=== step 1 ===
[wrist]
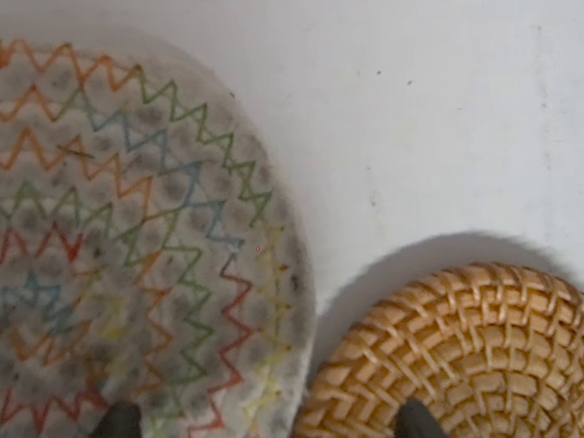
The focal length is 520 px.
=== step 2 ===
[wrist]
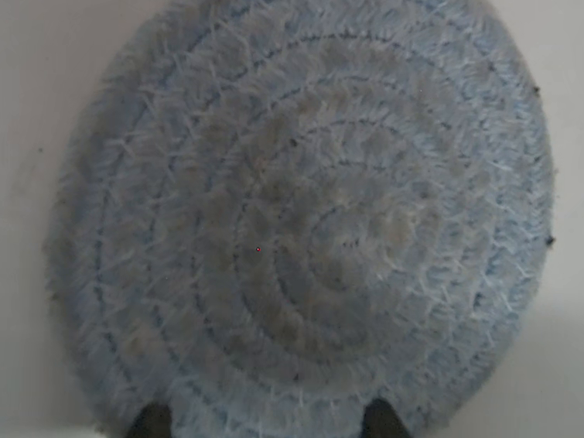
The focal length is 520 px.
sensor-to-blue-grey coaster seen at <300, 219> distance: 10.5 centimetres.
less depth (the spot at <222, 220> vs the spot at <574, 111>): The spot at <222, 220>.
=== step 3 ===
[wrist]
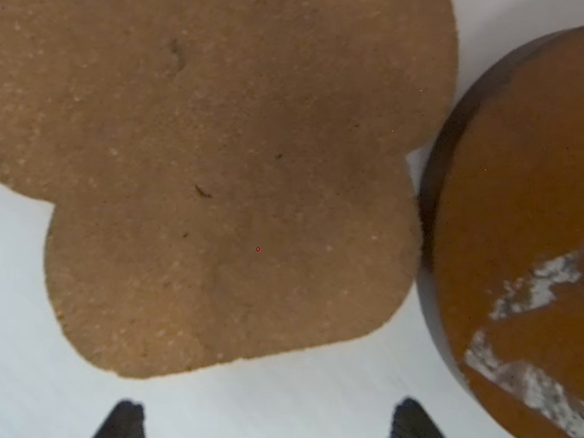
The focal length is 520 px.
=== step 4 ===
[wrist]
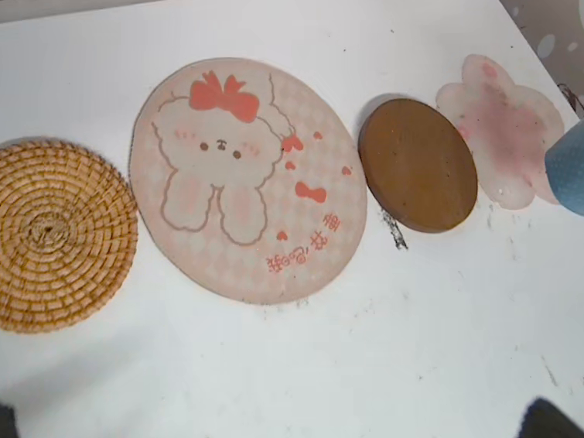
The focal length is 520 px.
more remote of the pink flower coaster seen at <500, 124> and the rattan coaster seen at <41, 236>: The pink flower coaster.
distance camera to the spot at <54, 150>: 31.8 centimetres.
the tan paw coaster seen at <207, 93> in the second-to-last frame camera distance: 12.1 centimetres.
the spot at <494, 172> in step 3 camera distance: 13.5 centimetres.
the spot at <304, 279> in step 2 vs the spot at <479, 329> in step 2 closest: The spot at <304, 279> in step 2.
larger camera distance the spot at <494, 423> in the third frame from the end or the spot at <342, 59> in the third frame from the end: The spot at <494, 423> in the third frame from the end.
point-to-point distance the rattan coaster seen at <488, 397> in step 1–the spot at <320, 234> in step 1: 5.8 centimetres.
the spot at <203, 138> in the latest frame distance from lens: 36.7 centimetres.
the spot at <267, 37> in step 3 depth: 12.1 centimetres.
